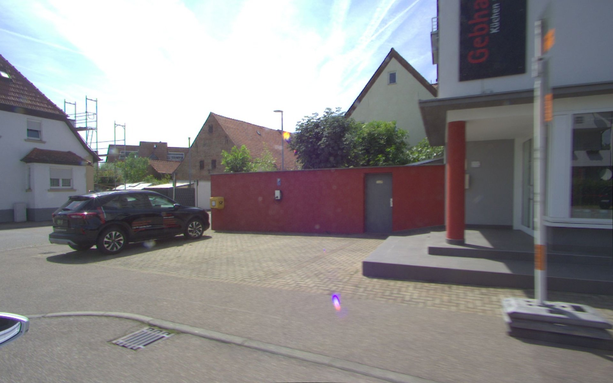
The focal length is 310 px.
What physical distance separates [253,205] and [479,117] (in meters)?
8.85

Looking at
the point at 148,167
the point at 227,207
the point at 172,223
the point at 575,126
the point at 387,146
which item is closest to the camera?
the point at 575,126

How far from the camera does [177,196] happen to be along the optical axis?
2621 cm

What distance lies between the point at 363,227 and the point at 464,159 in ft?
15.5

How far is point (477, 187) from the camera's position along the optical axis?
27.7 ft

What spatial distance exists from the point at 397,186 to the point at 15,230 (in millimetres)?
15885

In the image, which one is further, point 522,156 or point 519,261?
point 522,156

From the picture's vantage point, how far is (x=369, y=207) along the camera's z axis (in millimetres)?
10320

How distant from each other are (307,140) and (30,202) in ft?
55.7

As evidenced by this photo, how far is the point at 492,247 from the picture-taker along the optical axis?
582 centimetres

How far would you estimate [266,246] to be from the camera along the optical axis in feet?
28.9

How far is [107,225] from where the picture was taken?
8.41 m

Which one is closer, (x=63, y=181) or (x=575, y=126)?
(x=575, y=126)

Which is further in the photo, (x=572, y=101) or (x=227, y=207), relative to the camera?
(x=227, y=207)

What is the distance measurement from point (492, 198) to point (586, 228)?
331cm

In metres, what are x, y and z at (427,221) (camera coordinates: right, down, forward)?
(3.55, 0.67, 9.21)

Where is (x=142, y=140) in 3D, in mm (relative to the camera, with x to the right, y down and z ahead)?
(-41700, -13743, 79376)

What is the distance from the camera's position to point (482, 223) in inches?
332

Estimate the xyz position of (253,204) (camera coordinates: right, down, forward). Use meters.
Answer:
(-2.16, 0.26, 12.60)

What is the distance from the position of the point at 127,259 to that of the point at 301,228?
5.70 meters

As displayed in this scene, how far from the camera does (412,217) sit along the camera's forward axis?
31.0 ft

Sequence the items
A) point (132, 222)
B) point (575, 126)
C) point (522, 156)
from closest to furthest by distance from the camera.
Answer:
point (575, 126), point (522, 156), point (132, 222)

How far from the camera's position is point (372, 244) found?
8.52 meters
